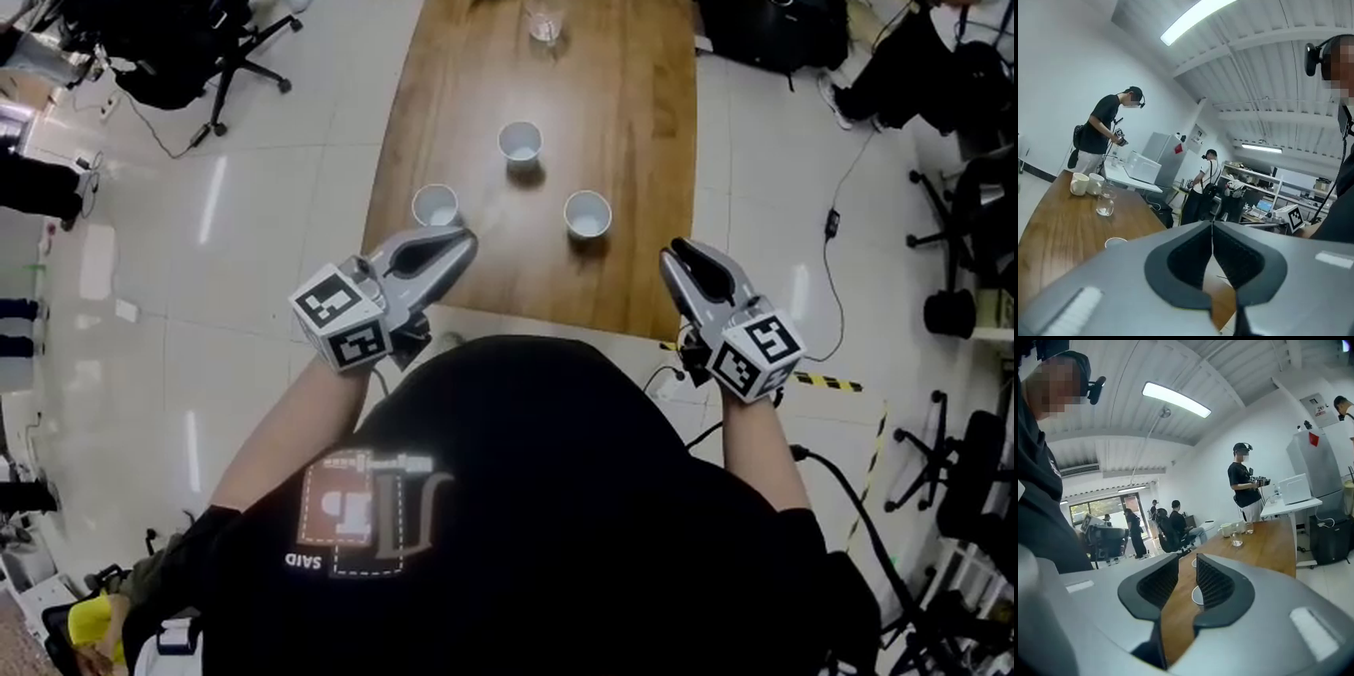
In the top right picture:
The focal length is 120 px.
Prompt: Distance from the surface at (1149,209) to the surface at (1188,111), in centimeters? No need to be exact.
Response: 241 centimeters

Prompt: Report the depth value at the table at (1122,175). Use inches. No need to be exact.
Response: 47 inches

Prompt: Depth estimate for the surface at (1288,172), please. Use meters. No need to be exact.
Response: 3.02 meters

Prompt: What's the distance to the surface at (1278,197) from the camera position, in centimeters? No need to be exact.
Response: 255 centimeters

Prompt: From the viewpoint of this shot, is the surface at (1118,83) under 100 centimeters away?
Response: nope

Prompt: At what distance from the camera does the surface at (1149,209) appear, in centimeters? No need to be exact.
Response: 78 centimeters

